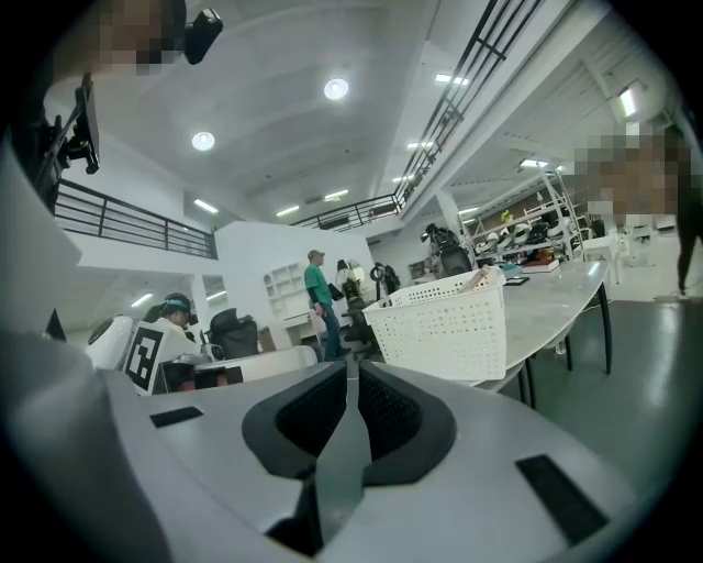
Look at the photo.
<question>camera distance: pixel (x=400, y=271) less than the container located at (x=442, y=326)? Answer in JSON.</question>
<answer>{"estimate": false}</answer>
